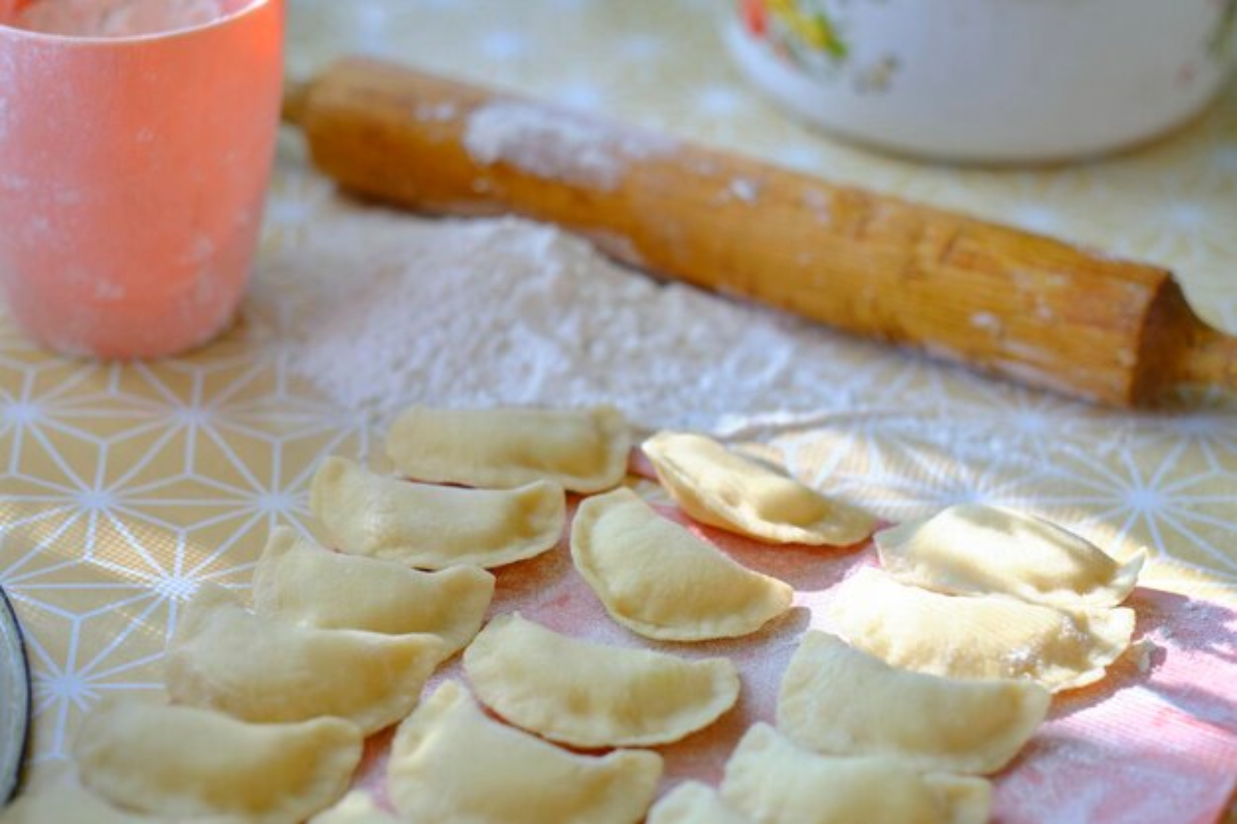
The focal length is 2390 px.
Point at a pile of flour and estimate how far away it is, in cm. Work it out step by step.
Position in the image: (528, 329)
Endpoints: (255, 287), (860, 382)
Apparent size = sqrt((860 - 255)^2 + (382 - 287)^2) = 612 px
Real size: about 19.0 cm
Depth = focal length * real size / apparent size = 2390 * 19.0 / 612 = 74.2 cm
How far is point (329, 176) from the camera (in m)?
0.837
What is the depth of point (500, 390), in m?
0.713
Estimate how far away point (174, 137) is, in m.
0.678
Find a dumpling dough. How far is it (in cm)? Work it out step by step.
Position in the image: (977, 635)
Endpoints: (826, 611), (1123, 651)
Apparent size = sqrt((1123 - 826)^2 + (651 - 611)^2) = 300 px
Real size: about 7.6 cm
Depth = focal length * real size / apparent size = 2390 * 7.6 / 300 = 60.5 cm
